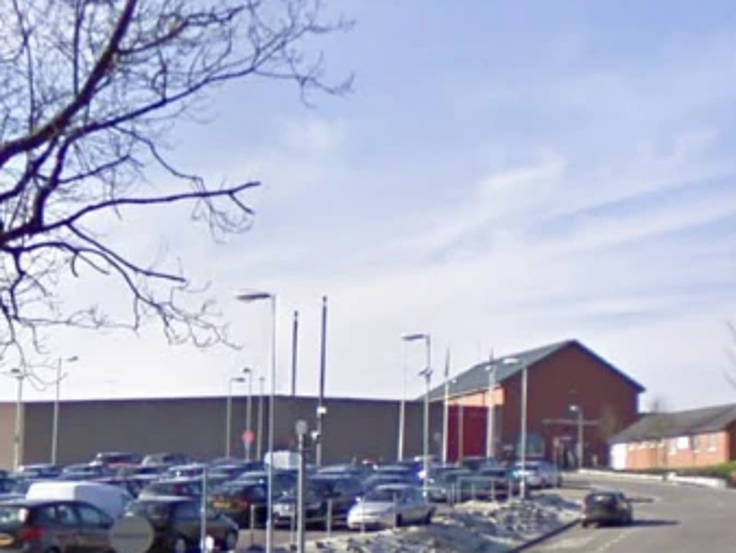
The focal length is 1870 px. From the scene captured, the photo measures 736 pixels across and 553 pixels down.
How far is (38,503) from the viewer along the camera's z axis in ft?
133

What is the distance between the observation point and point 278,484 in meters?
59.1

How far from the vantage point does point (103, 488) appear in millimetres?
48184

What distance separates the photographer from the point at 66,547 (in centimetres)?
4047

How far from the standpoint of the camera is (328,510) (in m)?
55.6

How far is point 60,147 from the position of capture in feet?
54.6

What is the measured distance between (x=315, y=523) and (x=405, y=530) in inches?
290

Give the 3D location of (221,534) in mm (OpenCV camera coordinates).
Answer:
(-3916, 6878, 49843)

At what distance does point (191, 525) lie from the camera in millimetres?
48233

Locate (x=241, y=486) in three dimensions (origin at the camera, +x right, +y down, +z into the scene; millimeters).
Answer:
(-4132, 6816, 60724)

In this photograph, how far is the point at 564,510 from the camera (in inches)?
3021

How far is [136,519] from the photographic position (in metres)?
26.5

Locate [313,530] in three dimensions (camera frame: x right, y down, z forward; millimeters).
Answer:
(-1782, 8184, 60503)
